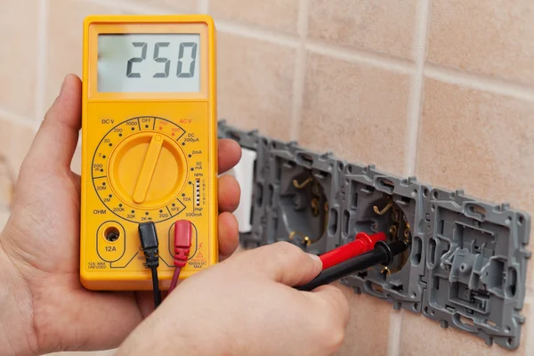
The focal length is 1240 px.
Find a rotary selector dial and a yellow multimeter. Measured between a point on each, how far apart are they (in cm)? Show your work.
Rotary selector dial: pixel (141, 169), depth ≈ 59.2 cm
Yellow multimeter: pixel (147, 146), depth ≈ 59.7 cm
Offset in the image plane ≈ 1.1 cm
Depth offset = 59.7 − 59.2 = 0.5 cm
Distance = √(offset in the image plane² + depth offset²) = √(1.1² + 0.5²) = 1.2 cm
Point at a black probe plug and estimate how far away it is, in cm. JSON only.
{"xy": [358, 263], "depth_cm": 57.0}
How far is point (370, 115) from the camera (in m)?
0.60
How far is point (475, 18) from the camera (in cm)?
54.6
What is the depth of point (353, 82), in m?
0.60
